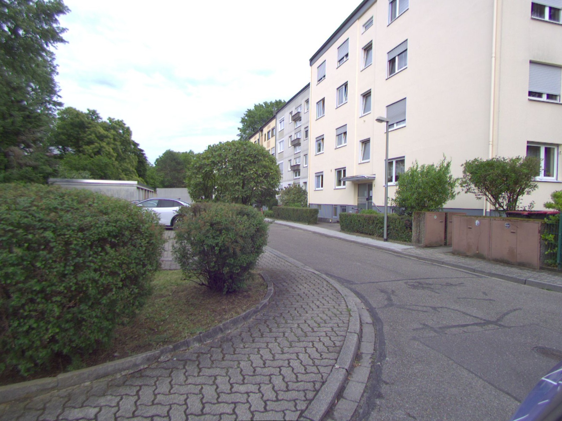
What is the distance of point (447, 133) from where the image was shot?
14526 millimetres

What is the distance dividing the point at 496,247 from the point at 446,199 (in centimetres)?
362

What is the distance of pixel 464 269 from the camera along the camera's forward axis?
8176mm

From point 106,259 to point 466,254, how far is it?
9.69 meters

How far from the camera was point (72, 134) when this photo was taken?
46.6 meters

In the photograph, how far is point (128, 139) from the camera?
51.4 m

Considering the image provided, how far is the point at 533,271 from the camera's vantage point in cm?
760

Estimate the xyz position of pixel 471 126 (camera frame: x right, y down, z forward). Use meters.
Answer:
(7.22, -3.06, 13.36)

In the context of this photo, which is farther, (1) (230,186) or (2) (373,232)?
(2) (373,232)

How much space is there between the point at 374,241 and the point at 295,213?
10.8 meters

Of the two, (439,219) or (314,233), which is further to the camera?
(314,233)

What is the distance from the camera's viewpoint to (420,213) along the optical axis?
11745 mm

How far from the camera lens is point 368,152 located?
21.5 metres

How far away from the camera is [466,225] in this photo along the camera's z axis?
9.83 metres

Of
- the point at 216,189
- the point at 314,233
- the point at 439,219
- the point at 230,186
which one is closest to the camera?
the point at 230,186

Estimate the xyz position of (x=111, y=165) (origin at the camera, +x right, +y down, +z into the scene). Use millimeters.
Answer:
(-22720, -5777, 45984)

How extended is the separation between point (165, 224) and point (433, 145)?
47.4 ft

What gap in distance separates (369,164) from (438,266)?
41.3 ft

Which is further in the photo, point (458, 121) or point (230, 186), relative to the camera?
point (458, 121)

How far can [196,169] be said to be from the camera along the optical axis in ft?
22.2

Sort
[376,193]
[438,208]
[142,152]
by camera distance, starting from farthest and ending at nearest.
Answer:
[142,152]
[376,193]
[438,208]

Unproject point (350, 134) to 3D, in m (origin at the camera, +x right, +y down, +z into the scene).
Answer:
(4.49, -4.70, 22.53)

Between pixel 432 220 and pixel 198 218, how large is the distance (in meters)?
9.09
